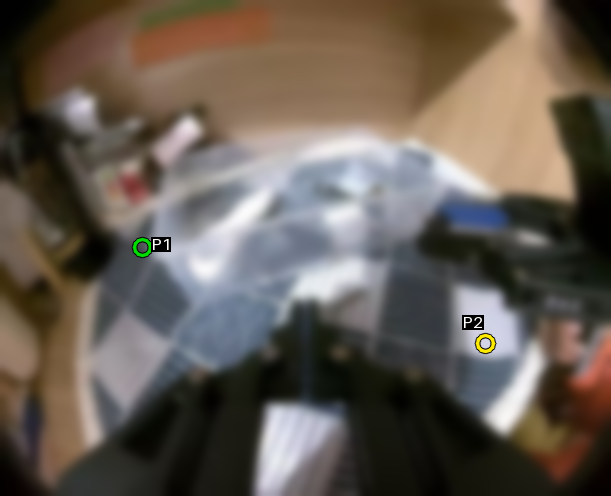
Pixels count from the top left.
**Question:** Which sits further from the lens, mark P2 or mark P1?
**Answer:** Mark P1

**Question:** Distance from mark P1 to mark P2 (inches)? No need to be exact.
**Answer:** 14 in

